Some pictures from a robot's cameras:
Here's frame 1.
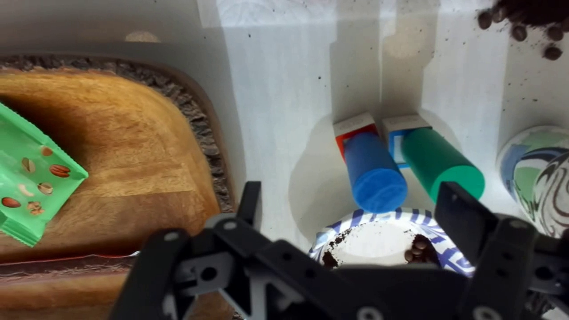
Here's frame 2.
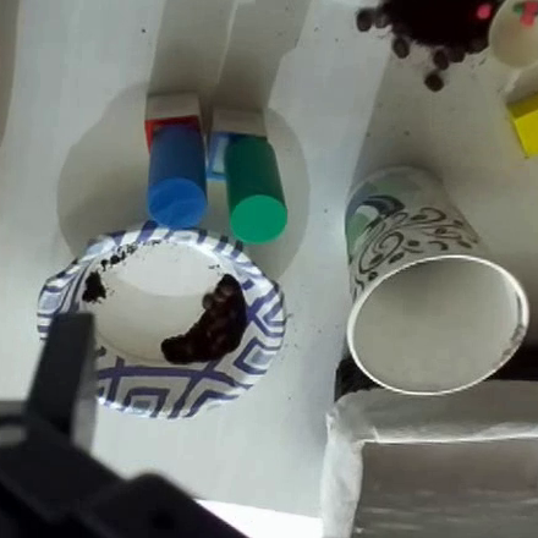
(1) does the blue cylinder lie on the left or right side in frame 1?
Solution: right
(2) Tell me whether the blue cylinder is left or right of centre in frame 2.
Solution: left
